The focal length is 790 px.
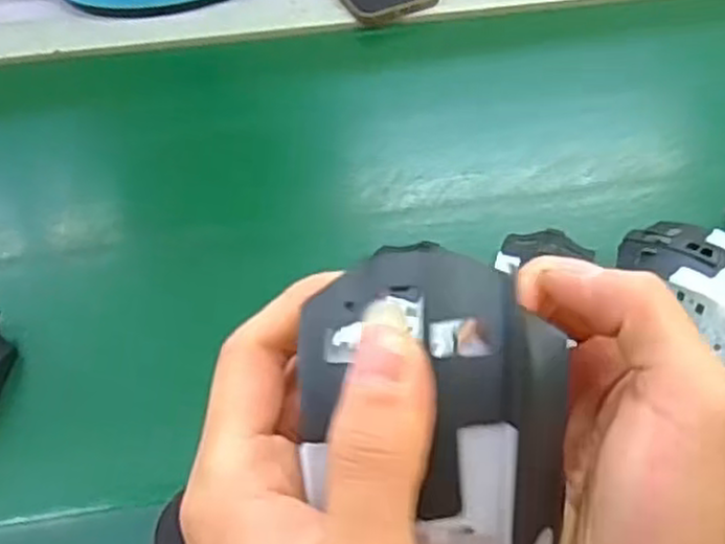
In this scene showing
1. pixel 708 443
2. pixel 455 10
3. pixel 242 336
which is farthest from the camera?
pixel 455 10

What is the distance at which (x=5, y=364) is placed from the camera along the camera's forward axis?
460 millimetres

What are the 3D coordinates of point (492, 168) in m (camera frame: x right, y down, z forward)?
(0.093, -0.073, 0.553)

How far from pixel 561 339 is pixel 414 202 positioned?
1.097ft

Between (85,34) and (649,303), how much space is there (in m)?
0.615

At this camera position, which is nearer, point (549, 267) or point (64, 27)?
point (549, 267)

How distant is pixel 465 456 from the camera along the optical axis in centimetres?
19.0

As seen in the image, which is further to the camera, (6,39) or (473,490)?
(6,39)

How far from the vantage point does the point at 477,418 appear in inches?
7.45

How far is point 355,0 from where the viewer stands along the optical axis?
682 millimetres

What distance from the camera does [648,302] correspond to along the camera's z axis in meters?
0.198

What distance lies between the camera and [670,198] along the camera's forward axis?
51.4 cm

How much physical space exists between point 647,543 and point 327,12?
1.880 feet

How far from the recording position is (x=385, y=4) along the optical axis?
2.224ft

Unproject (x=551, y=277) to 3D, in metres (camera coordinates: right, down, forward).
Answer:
(0.053, 0.002, 0.219)

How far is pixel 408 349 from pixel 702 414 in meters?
0.072

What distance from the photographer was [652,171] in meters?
0.539

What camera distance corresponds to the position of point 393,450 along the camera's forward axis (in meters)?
0.177

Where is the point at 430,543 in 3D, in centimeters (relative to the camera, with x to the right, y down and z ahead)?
(1.7, 6.5, 19.1)

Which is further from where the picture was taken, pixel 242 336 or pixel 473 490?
pixel 242 336

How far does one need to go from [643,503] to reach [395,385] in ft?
0.217

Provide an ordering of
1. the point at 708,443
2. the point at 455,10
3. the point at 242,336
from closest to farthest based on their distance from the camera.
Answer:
the point at 708,443 → the point at 242,336 → the point at 455,10
